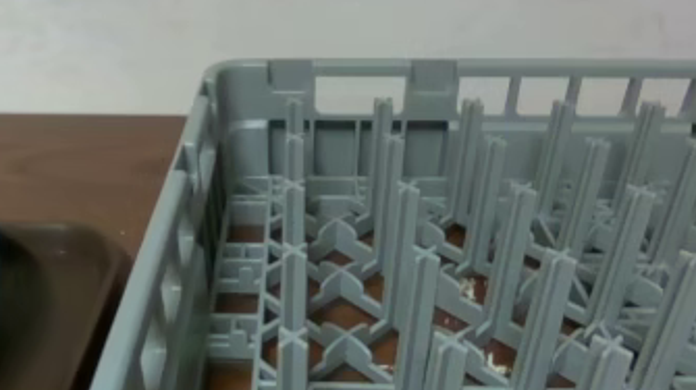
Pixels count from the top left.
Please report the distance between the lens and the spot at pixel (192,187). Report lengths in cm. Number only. 32.3
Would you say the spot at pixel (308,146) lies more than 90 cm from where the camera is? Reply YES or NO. NO
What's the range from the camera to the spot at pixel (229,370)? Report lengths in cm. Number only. 33.6
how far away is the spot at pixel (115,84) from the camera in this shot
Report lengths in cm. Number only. 59.3
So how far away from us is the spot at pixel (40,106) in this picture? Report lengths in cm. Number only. 59.9
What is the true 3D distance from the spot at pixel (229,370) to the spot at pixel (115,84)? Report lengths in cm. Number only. 35.4
